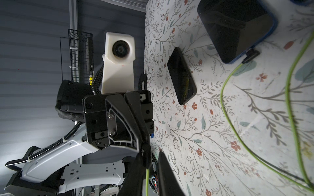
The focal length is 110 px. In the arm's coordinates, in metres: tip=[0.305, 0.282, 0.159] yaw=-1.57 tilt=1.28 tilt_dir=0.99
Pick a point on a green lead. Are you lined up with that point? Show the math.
Green lead: pixel (224, 85)
Where the gripper would land if it went straight down: (259, 141)
Error right in the picture ≈ -0.041 m
Error up in the picture ≈ 0.076 m
Picture right, in the arm's axes = (cos(yaw), sin(yaw)) = (cos(-1.57), sin(-1.57)) = (0.001, -1.000)
Picture up, in the arm's axes = (-sin(yaw), cos(yaw)) = (1.000, 0.001)
Move = error right · picture right + error up · picture up = -0.041 · (0.001, -1.000) + 0.076 · (1.000, 0.001) = (0.076, 0.041) m
Target = tip + move = (0.305, 0.282) + (0.076, 0.041) = (0.381, 0.323) m
Distance to move = √(0.076² + 0.041²) = 0.086 m
Lined up (within 0.02 m)? 0.086 ≥ 0.02, so no
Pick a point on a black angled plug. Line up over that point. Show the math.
Black angled plug: pixel (252, 55)
Where the gripper would land if it went straight down: (259, 141)
Error right in the picture ≈ 0.004 m
Error up in the picture ≈ 0.107 m
Picture right, in the arm's axes = (cos(yaw), sin(yaw)) = (cos(-1.57), sin(-1.57)) = (0.001, -1.000)
Picture up, in the arm's axes = (-sin(yaw), cos(yaw)) = (1.000, 0.001)
Move = error right · picture right + error up · picture up = 0.004 · (0.001, -1.000) + 0.107 · (1.000, 0.001) = (0.107, -0.004) m
Target = tip + move = (0.305, 0.282) + (0.107, -0.004) = (0.412, 0.278) m
Distance to move = √(0.107² + (-0.004)²) = 0.107 m
Lined up already (within 0.02 m)? 0.107 ≥ 0.02, so no
